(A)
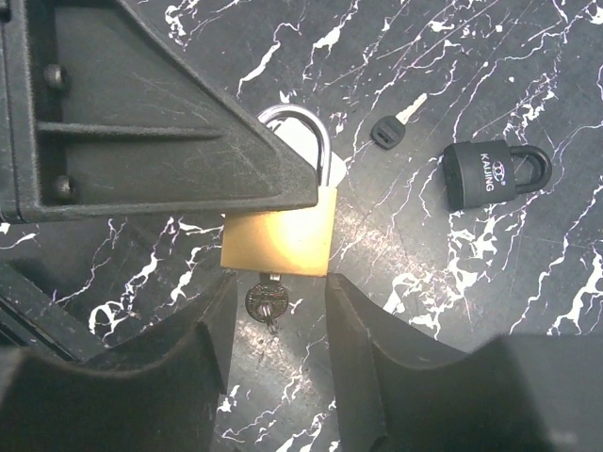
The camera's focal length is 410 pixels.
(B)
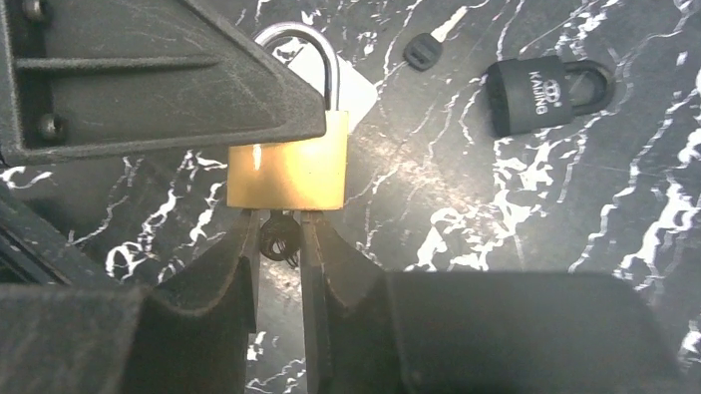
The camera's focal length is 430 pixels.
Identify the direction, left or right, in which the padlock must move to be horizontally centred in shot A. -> Left
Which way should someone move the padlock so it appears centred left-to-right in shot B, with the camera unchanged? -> Left
